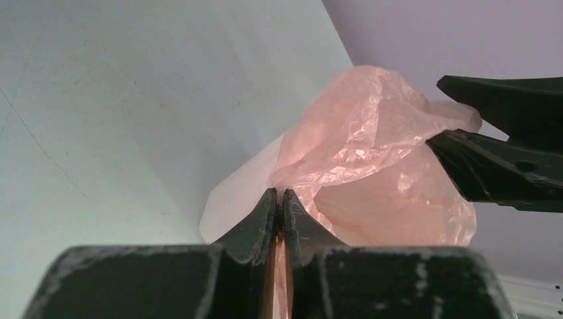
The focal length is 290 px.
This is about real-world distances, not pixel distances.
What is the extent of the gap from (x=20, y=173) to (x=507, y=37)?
2.757 feet

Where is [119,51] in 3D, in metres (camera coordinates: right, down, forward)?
(-0.256, -0.171, 0.444)

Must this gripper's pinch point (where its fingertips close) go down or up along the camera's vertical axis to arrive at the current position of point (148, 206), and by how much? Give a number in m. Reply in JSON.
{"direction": "down", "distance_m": 0.050}

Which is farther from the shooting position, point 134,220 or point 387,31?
point 387,31

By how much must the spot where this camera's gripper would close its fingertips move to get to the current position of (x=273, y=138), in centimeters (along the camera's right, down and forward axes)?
(-1.8, -6.1, 41.6)

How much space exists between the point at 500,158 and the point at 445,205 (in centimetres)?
6.5

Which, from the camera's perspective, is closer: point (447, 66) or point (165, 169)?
point (165, 169)

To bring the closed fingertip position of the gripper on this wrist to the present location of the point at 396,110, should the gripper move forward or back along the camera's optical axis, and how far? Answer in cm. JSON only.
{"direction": "forward", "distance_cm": 4.4}

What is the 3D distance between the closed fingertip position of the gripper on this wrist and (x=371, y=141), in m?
0.070

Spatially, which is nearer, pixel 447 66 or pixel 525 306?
pixel 525 306

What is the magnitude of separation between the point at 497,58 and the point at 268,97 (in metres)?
0.482

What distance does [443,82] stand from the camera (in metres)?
0.233

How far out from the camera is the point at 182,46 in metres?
0.502

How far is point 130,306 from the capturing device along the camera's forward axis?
3.0 centimetres

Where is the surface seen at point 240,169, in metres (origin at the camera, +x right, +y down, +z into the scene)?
(-0.075, 0.015, 0.497)

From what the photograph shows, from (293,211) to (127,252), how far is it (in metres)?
0.078

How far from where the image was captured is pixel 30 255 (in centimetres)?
34.0

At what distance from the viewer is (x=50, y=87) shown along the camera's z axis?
15.16 inches

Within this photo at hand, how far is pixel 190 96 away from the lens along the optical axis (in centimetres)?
49.1

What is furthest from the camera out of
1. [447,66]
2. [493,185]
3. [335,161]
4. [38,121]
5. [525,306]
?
[447,66]

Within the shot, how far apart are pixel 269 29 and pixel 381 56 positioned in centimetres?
32.1

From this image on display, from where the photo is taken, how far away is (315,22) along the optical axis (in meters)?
0.707

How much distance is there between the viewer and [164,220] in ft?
1.404

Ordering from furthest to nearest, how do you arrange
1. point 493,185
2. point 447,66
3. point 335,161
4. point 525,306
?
point 447,66 > point 525,306 > point 493,185 > point 335,161

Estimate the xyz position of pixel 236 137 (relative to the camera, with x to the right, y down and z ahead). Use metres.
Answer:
(-0.084, -0.041, 0.522)

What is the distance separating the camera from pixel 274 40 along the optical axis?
62.0 centimetres

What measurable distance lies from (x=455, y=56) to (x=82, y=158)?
0.746 meters
